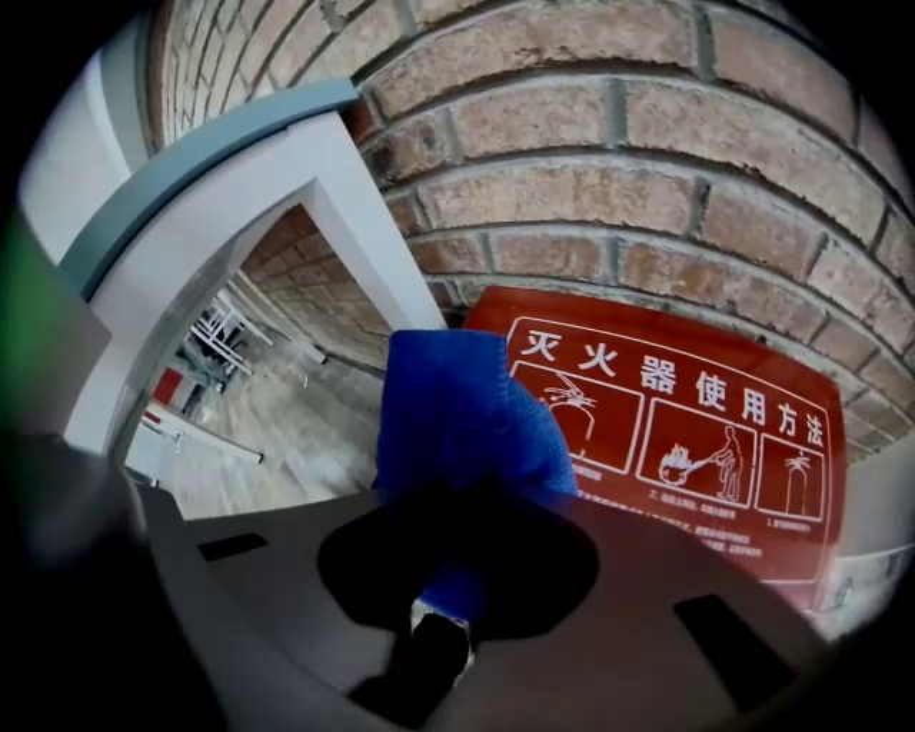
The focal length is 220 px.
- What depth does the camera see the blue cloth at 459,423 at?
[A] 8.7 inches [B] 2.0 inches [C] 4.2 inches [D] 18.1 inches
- [C]
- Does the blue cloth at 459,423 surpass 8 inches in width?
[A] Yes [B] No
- [B]
